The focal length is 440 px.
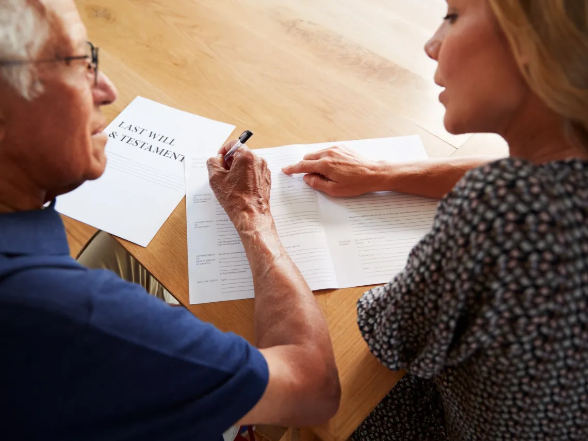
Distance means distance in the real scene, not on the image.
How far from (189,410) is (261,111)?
774mm

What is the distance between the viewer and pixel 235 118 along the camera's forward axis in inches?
43.6

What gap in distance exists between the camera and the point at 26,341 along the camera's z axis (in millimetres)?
514

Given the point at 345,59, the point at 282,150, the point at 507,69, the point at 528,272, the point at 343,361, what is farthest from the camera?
the point at 345,59

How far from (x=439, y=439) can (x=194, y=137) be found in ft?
2.82

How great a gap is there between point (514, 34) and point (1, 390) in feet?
2.55

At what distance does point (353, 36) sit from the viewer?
1.34 metres

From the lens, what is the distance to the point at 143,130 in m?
1.08

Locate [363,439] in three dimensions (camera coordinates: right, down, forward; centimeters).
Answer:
(15, 47, 95)

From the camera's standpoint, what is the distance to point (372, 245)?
2.88ft

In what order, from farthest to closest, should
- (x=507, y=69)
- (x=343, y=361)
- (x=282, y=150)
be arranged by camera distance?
1. (x=282, y=150)
2. (x=343, y=361)
3. (x=507, y=69)

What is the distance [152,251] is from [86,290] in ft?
1.08

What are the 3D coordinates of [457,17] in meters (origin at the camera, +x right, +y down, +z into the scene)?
(0.25, -0.31, 0.67)

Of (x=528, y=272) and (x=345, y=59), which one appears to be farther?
(x=345, y=59)

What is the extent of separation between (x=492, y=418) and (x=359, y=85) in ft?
2.84

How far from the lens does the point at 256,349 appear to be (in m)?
0.64

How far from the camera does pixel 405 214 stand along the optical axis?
93 centimetres

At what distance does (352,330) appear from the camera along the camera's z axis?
31.0 inches

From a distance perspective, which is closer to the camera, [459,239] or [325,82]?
[459,239]

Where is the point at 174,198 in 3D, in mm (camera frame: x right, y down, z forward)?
(-262, -49, 957)

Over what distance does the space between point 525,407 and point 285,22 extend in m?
1.21

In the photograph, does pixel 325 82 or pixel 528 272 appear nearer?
pixel 528 272

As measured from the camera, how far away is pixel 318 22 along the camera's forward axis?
53.9 inches
